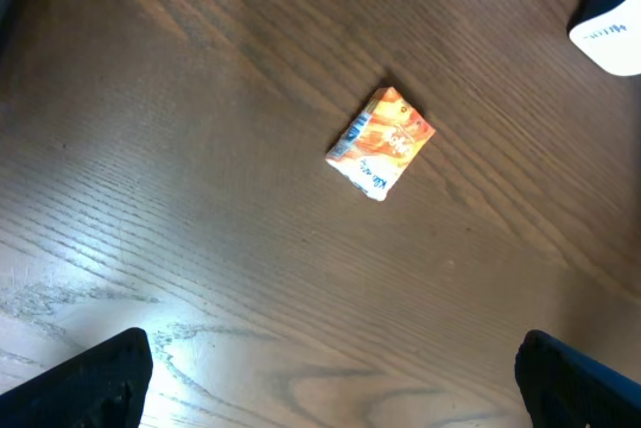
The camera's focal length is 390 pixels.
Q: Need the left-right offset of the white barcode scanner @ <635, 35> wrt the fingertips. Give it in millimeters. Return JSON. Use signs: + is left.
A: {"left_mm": -255}
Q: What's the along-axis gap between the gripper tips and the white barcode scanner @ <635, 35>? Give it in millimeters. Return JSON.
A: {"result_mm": 283}
